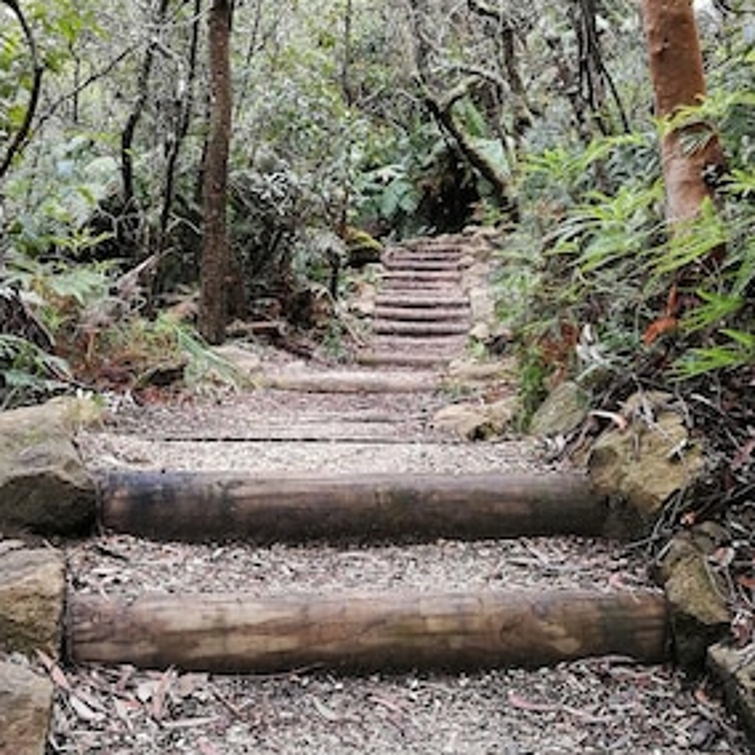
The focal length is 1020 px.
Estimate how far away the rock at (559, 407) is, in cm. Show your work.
Edges: (578, 384), (537, 439)
Actual span ≈ 26.6 cm
Apparent span = √((578 − 537)² + (439 − 384)²) = 69 px
Depth = focal length × actual span ÷ apparent span = 1020 × 26.6 ÷ 69 = 393.2 cm
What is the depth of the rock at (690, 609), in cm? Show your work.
Edges: (675, 537), (702, 663)
Actual span ≈ 33.6 cm
Apparent span = √((702 − 675)² + (663 − 537)²) = 129 px
Depth = focal length × actual span ÷ apparent span = 1020 × 33.6 ÷ 129 = 265.7 cm
